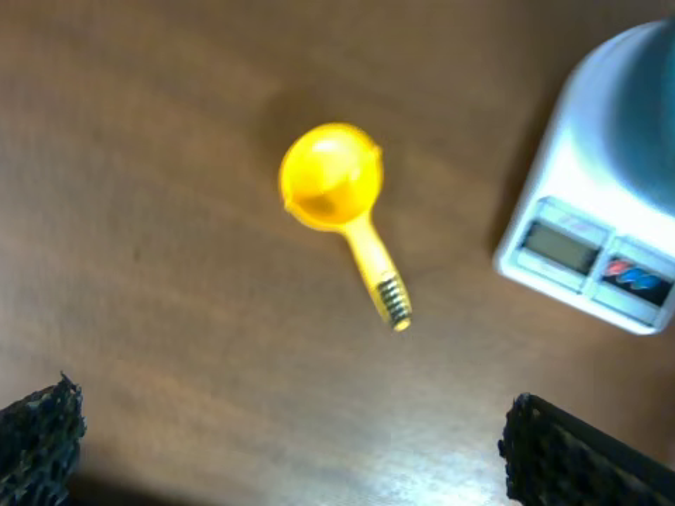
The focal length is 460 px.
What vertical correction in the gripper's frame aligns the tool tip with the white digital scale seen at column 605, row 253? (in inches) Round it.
3 in down.
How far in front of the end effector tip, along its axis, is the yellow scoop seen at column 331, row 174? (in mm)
228 mm.
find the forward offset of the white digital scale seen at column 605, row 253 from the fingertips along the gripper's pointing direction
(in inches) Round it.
9 in.
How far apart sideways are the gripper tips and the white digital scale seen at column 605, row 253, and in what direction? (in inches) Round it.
9 in right.
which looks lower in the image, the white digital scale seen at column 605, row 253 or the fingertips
The fingertips.
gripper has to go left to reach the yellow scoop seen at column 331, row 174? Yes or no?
No.
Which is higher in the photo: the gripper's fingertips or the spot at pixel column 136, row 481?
The gripper's fingertips.
